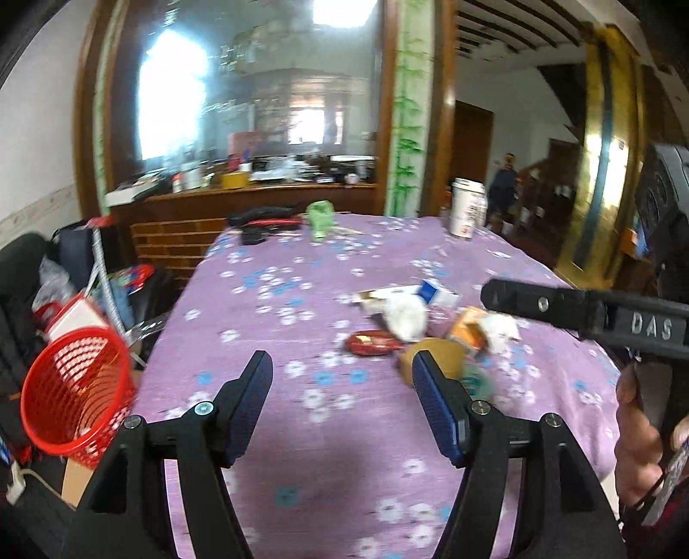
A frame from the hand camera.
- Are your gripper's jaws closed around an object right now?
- No, they're open and empty.
- Could you estimate how far the yellow round lid @ (449, 353) is from the camera, in centimetres? Return JSON.
- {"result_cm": 27.2}
- Find the distance between the spot @ (467, 207) and the camera. I need it in centimetres. Return JSON.
- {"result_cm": 69.5}
- i need the depth for the spot @ (472, 329)
I need it in centimetres. Return JSON.
- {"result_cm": 33.9}
- depth of point (147, 412)
I need it in centimetres. Return JSON.
- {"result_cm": 20.6}
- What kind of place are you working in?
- You are indoors, in a cluttered room with a large wood-framed mirror or window.
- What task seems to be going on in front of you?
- A hand-held gripper seems to be approaching a cluttered table, perhaps to pick up or tidy the small items on it.
